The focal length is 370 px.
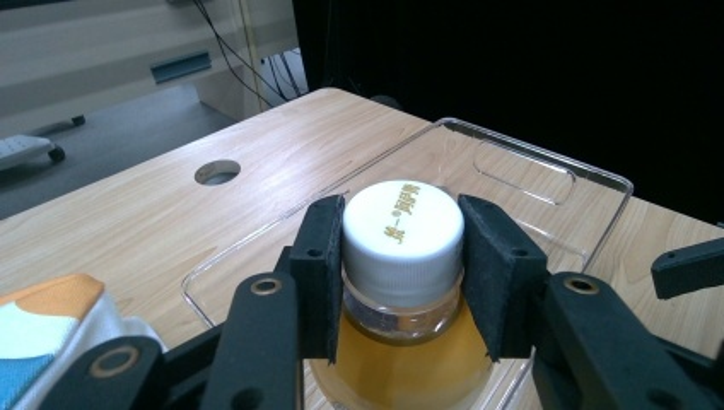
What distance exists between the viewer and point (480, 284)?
0.269 ft

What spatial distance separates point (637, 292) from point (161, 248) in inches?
15.31

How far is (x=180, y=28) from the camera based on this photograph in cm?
127.3

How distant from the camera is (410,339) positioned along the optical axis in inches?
3.19

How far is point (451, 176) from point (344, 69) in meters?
1.161

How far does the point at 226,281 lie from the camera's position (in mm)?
295

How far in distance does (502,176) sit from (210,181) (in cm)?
31.2

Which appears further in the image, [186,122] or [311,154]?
[186,122]

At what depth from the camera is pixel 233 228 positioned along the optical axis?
1.125 ft

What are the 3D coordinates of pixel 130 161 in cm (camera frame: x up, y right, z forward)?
(18.3, -97.5, 154.5)

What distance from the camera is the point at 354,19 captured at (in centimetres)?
134.9

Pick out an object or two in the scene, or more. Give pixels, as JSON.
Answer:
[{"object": "clear plastic tray", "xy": [523, 173]}]

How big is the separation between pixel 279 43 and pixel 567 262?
5.175 feet

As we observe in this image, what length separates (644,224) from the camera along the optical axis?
1.100ft

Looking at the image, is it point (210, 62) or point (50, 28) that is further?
point (210, 62)

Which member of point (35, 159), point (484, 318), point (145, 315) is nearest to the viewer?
point (484, 318)

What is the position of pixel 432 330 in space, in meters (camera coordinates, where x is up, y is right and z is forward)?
(-0.028, 0.015, 0.082)

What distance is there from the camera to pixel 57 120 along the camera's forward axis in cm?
114.0
